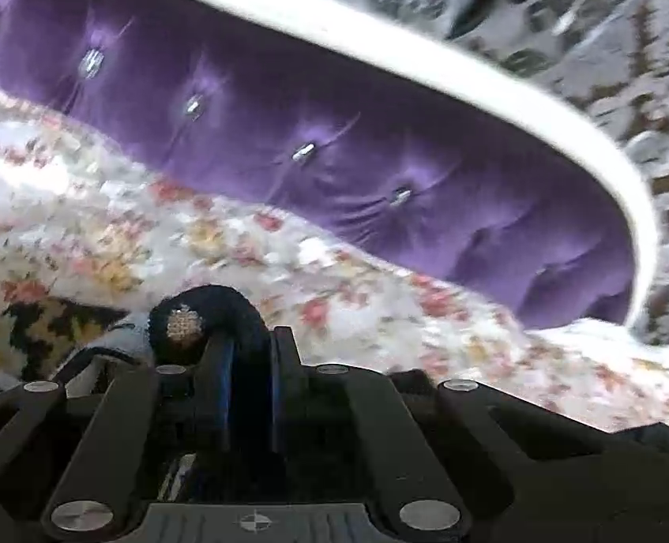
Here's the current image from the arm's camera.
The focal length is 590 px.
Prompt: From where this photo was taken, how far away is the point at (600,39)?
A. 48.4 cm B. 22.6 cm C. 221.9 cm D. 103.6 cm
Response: A

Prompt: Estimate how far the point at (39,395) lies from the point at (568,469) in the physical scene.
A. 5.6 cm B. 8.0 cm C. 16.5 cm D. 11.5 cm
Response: B

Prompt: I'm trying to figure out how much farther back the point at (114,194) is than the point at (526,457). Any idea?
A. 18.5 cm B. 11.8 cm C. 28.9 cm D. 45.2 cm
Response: C

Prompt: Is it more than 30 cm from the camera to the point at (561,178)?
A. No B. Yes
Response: B

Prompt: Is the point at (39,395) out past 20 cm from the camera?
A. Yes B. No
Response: B

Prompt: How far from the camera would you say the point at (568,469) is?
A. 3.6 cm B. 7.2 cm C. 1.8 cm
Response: B

